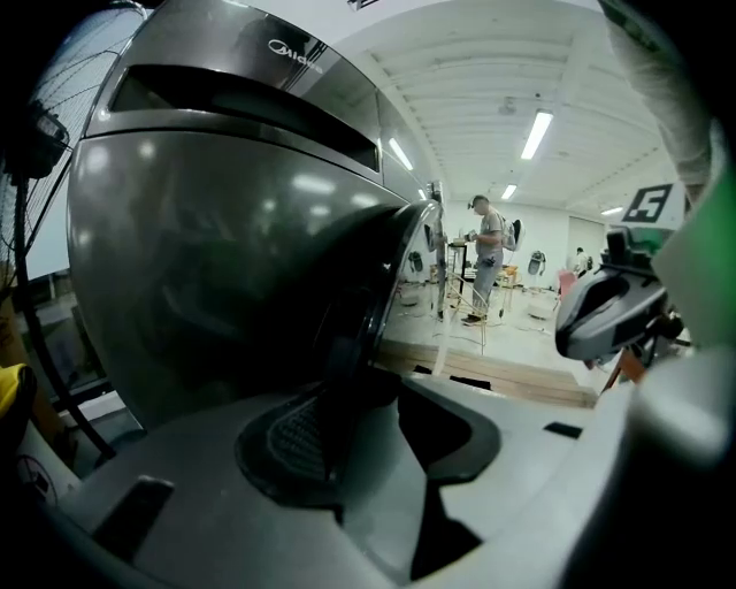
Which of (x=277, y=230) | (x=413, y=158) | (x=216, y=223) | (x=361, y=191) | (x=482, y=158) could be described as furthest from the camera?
(x=482, y=158)

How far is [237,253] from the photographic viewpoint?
0.071 metres

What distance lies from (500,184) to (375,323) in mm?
5876

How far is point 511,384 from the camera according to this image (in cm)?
88.3

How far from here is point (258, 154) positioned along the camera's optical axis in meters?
0.066

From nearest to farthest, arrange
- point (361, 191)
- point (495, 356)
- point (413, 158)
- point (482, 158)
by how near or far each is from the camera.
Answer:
point (361, 191)
point (413, 158)
point (495, 356)
point (482, 158)

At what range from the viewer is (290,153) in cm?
7.9

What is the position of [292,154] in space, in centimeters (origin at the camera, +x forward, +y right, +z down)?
(8.1, -4.4, -8.2)

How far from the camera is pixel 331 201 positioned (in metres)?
0.112

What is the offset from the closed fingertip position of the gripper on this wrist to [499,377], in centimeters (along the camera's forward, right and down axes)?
(87.0, 92.4, 53.8)

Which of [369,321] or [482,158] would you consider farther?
[482,158]

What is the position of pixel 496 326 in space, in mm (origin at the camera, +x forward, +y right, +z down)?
(2106, 1820, 453)

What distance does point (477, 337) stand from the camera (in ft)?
5.935

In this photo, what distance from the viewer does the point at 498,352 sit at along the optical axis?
4.763ft

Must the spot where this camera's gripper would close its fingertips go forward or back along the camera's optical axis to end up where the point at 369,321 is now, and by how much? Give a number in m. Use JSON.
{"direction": "back", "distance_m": 0.020}

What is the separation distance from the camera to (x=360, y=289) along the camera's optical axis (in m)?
0.099

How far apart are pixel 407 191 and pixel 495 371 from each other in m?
1.439

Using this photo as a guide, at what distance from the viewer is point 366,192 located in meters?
0.139

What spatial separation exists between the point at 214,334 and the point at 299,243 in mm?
68

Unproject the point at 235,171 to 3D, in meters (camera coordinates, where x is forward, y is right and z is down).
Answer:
(0.060, -0.063, -0.058)

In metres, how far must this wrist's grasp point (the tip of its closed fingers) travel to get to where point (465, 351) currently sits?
1.759

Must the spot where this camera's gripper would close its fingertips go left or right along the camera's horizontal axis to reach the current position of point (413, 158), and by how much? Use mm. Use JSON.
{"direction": "right", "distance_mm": 60}

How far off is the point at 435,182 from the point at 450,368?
117.0 cm

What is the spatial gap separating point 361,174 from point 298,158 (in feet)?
0.204

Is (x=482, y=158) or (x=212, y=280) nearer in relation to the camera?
(x=212, y=280)

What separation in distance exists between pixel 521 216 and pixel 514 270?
174.4 centimetres

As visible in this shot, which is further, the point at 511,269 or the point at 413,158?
the point at 511,269
